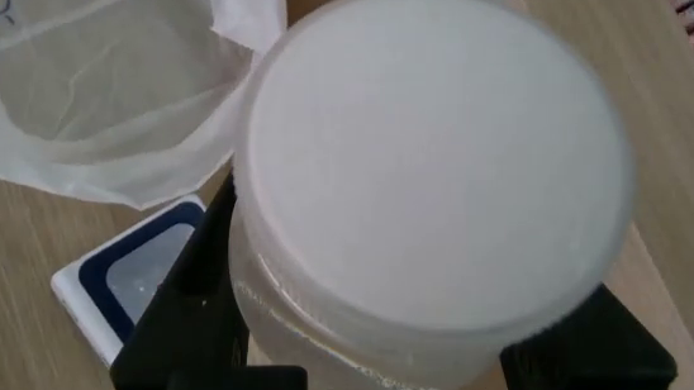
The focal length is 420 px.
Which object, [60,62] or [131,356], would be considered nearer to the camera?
[131,356]

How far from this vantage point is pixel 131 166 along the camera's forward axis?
266 mm

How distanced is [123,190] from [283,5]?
0.204 metres

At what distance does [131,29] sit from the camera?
363mm

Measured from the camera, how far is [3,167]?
227 millimetres

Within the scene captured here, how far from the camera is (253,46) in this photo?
1.008 feet

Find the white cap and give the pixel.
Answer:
(432, 166)

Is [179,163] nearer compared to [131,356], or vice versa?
[131,356]

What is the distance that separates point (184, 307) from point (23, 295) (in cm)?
28.8

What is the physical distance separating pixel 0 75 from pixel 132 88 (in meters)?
0.098

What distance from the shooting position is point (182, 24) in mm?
384

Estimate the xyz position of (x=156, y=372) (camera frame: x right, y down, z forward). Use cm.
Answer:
(-3.3, 3.1, 6.9)

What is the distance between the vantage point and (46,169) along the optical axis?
0.238 meters

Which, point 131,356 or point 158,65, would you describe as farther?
point 158,65

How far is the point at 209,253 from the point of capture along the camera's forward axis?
0.299ft

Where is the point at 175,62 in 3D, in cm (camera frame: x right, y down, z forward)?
(-15.9, -12.3, 36.9)

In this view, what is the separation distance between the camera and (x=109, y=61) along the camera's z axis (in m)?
0.348
